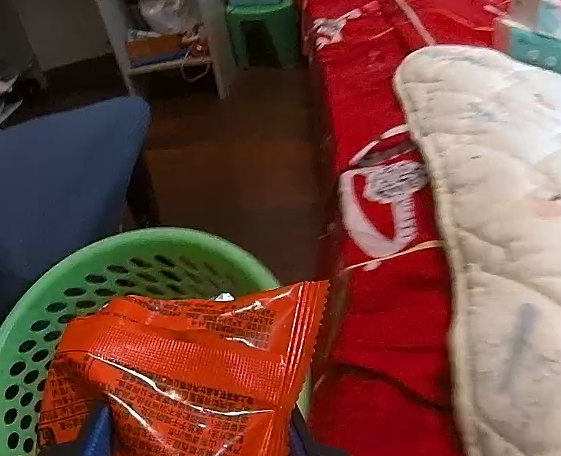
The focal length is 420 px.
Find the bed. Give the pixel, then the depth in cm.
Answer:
[370, 318], 29.4 cm

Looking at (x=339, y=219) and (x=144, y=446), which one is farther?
(x=339, y=219)

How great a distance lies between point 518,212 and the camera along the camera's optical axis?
9.31 inches

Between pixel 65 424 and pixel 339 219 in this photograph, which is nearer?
pixel 65 424

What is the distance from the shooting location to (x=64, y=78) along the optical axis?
1888mm

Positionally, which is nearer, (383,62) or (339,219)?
(339,219)

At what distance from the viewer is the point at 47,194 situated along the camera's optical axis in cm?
45.7

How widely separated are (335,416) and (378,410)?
3.5cm

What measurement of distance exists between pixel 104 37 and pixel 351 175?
1.86 metres

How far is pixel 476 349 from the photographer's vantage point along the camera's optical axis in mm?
197

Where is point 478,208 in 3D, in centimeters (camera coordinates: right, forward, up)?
(13.2, 26.0, 1.7)

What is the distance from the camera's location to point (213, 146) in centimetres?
128.7

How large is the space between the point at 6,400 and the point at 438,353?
0.33 m

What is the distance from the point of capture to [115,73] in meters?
1.84

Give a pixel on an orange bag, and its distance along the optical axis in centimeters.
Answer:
(192, 380), 11.1 centimeters

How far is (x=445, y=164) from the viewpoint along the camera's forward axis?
30.3cm

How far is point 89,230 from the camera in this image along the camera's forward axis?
0.43m

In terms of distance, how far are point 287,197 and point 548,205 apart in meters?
0.87

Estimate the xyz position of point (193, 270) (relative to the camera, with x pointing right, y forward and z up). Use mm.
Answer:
(-76, 365, -37)
